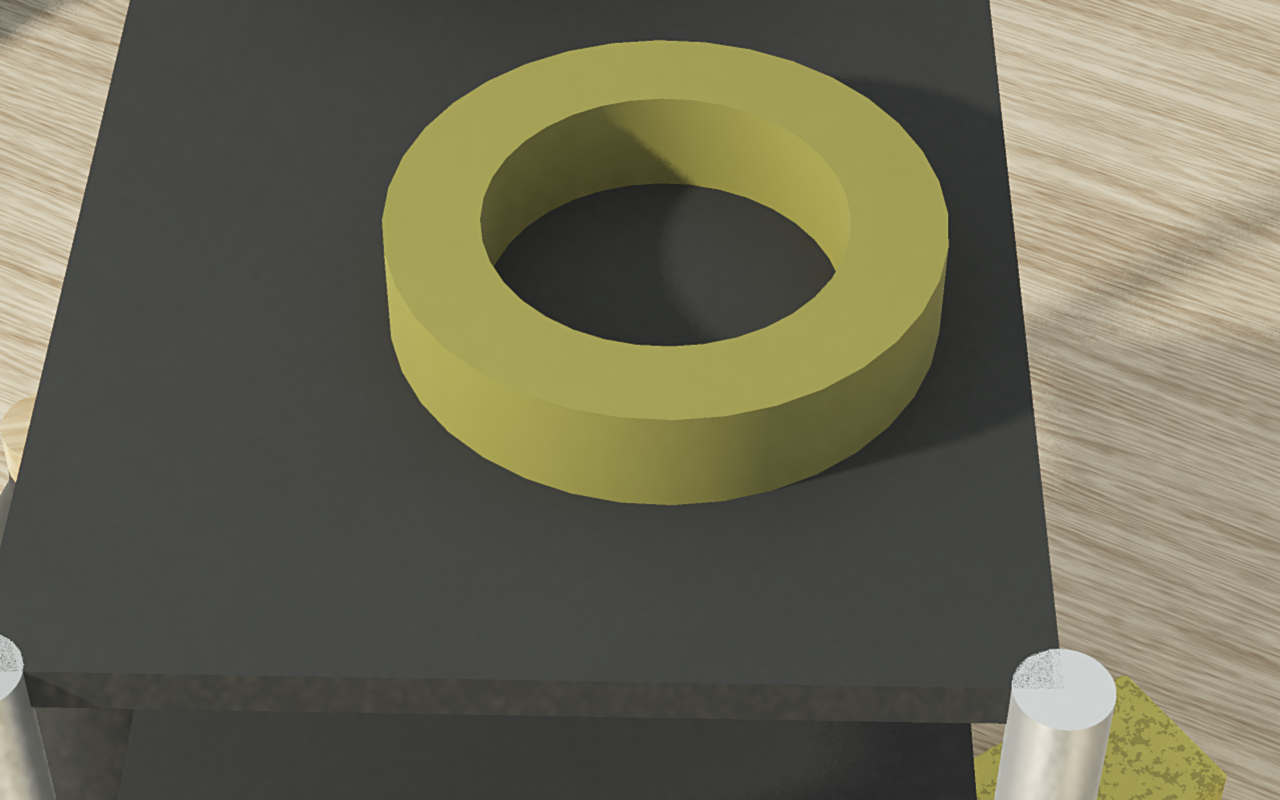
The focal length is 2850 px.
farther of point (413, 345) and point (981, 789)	Point (981, 789)
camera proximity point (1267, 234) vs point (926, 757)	Point (926, 757)
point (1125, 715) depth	116.0cm
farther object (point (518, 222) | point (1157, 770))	Point (1157, 770)
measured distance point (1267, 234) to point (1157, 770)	38.1cm
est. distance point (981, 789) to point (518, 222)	57.8cm
